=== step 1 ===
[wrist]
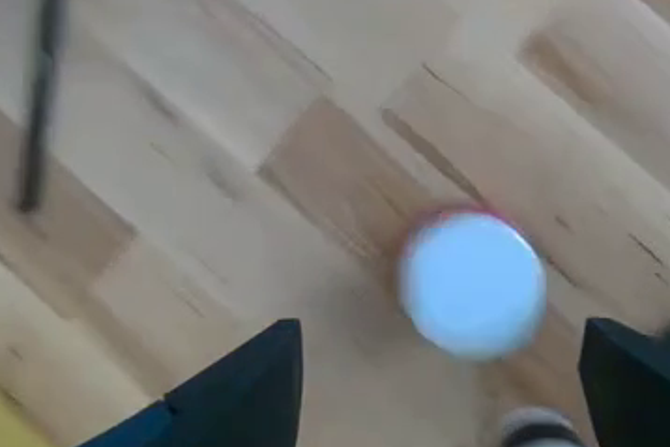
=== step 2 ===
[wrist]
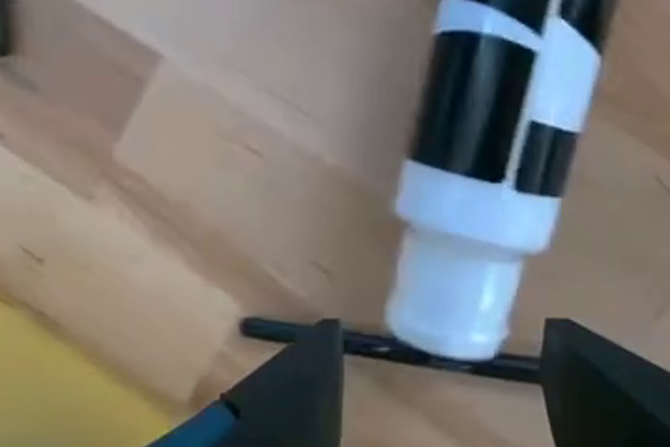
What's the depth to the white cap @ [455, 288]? 12.4 cm
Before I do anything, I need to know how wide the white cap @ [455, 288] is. 2.5 cm
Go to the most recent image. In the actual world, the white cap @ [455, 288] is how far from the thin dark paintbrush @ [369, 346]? 4.3 cm
